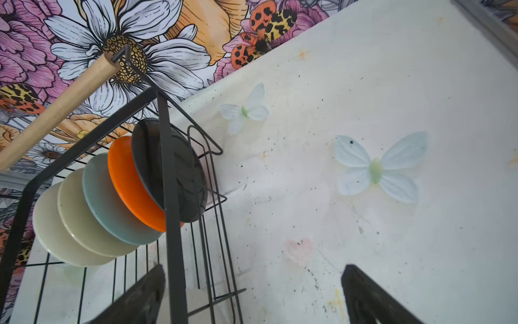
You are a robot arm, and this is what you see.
Along the image's horizontal axis, which side of the white plate at (53, 235) do the jaws fall on? right
Looking from the gripper camera, is the rack at (87, 145) or the black plate at (146, 154) the one farther from the fingertips? the rack
